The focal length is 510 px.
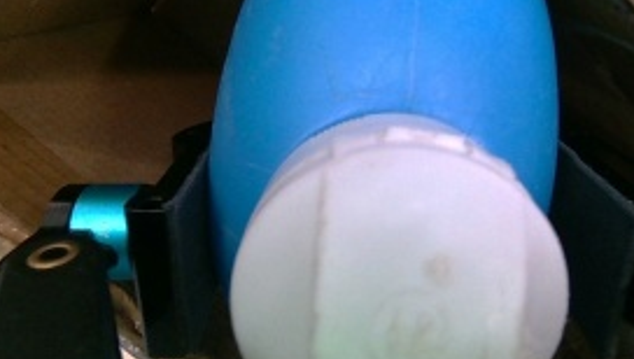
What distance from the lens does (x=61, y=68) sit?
0.137 metres

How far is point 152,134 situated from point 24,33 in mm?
42

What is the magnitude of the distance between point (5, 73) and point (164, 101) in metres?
0.061

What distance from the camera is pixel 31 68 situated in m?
0.126

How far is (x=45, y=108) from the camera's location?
0.119m

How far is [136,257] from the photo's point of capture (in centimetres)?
7.5

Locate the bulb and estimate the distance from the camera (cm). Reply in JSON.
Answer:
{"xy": [392, 87], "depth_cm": 6.9}

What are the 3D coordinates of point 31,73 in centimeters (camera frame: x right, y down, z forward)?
(-7.0, -2.6, 12.4)

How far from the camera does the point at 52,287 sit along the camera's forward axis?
0.064 metres

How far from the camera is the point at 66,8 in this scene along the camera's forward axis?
144mm

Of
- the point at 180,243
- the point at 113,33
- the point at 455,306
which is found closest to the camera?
the point at 455,306

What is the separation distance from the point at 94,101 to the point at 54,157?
3.3 centimetres

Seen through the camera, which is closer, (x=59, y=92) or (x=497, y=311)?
(x=497, y=311)

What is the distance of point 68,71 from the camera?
138 millimetres

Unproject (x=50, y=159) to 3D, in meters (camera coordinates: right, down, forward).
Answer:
(-0.056, -0.004, 0.109)

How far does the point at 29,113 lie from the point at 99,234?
0.179 feet

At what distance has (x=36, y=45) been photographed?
135mm

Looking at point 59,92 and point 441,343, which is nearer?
point 441,343
